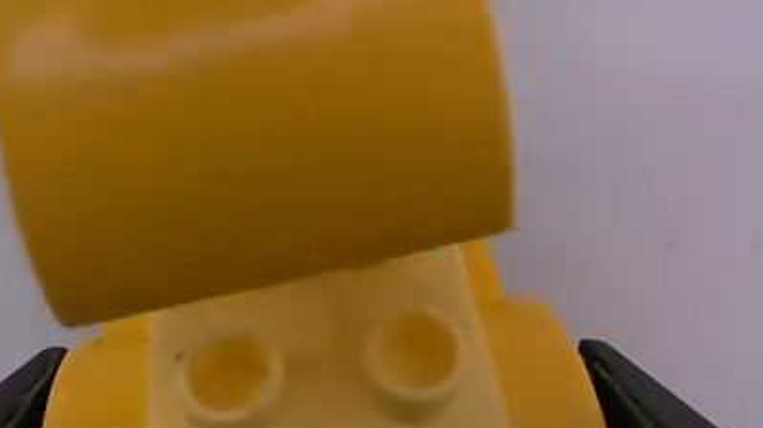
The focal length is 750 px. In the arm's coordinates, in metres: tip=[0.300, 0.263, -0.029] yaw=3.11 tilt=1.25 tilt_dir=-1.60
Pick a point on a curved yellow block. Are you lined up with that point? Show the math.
Curved yellow block: pixel (247, 69)
Going straight down, the gripper lands at: (329, 388)
Gap right in the picture ~ -0.004 m
Gap up in the picture ~ -0.006 m (measured parallel to the ground, though from here the point appears above the landing spot)
Picture right, in the arm's axes = (cos(yaw), sin(yaw)) = (cos(3.11), sin(3.11)) = (-1.000, 0.032)
Picture up, in the arm's axes = (-sin(yaw), cos(yaw)) = (-0.032, -1.000)
Move = gap right * picture right + gap up * picture up = -0.004 * (-1.000, 0.032) + (-0.006) * (-0.032, -1.000) = (0.004, 0.006) m
Target = tip + move = (0.300, 0.263) + (0.004, 0.006) = (0.304, 0.269) m
Length of the move = sqrt(0.004**2 + 0.006**2) = 0.007 m
Lined up (within 0.02 m)? 0.007 < 0.02, so yes
